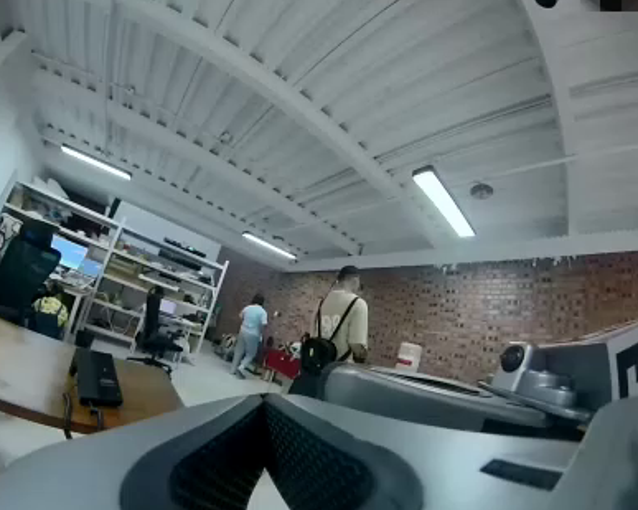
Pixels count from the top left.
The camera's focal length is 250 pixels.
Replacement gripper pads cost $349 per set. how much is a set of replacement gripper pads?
$349 per set
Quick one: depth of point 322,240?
About 15.5 feet
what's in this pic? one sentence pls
A tilted wide-angle view of a workshop-like office with two people standing near a brick wall, shelves and desks on the left, and grey robot or gripper parts in the foreground.
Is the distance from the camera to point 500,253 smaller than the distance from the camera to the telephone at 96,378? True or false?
False
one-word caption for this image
Workshop
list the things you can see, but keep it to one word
People
